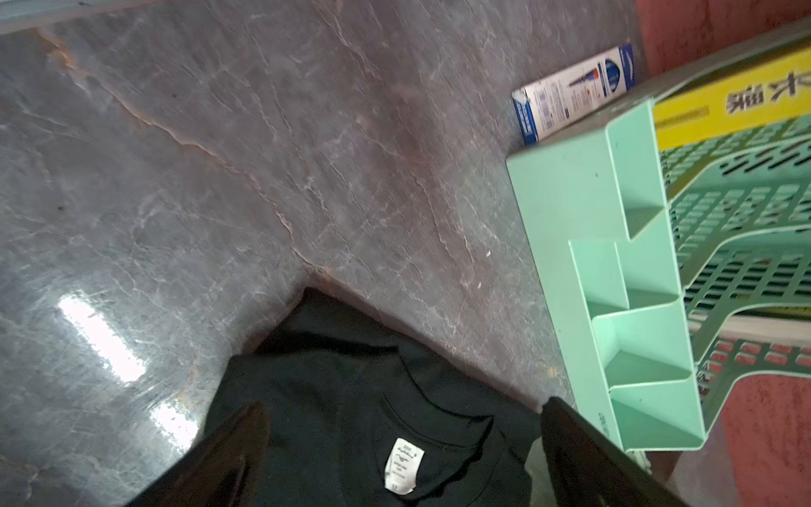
How far must the jaws travel forward to reach the level of the black t-shirt at [353, 388]? A rough figure will do.
The black t-shirt at [353, 388]: 8 centimeters.
How much left-right adjustment before the fingers are lined up with the black t-shirt at [353, 388]? A rough figure will do.
I'd say 4 centimeters left.
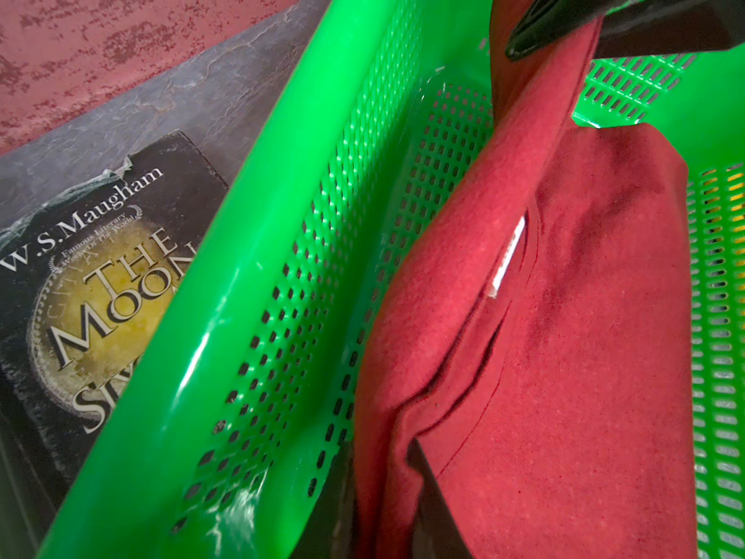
How far must the jaws travel forward to reach the level of the black paperback book at [62, 292]? A rough figure will do.
The black paperback book at [62, 292]: 9 centimeters.
How much left-right adjustment before the fingers are lined up with the black paperback book at [62, 292]? A rough figure will do.
I'd say 18 centimeters left.
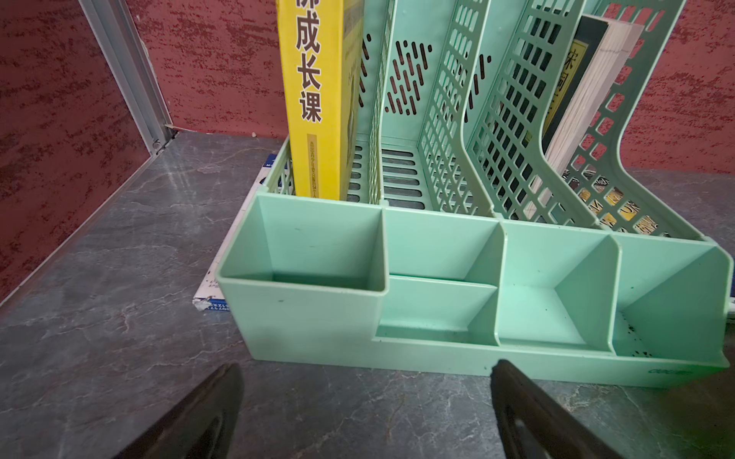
How far must the jaws travel forward to reach the level of the bright green basket at [549, 313]? A rough figure will do.
The bright green basket at [549, 313]: 9 centimeters.
How much left-right adjustment before the fingers are lined up with the bright green basket at [549, 313]? A rough figure will do.
I'd say 15 centimeters right.
